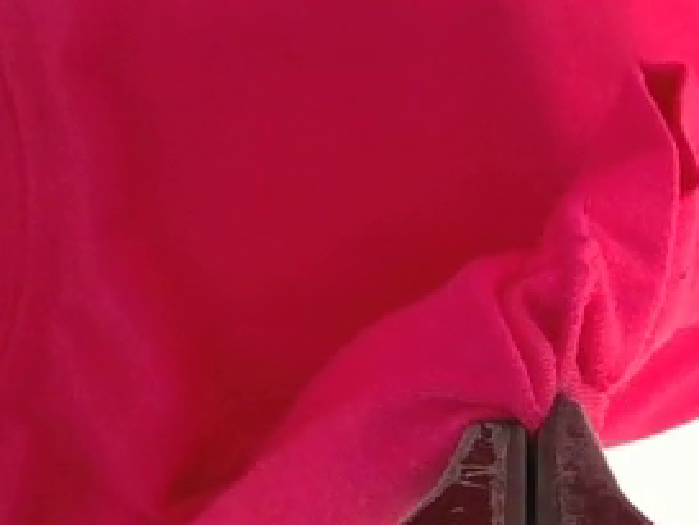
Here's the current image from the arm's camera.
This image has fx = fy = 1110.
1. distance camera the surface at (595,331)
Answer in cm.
14.7 cm
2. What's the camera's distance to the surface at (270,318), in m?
0.266 m
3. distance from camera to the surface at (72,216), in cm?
24.1 cm
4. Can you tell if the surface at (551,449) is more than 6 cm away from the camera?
yep
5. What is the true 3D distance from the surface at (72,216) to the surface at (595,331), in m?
0.131 m
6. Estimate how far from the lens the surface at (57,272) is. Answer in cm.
24.4 cm
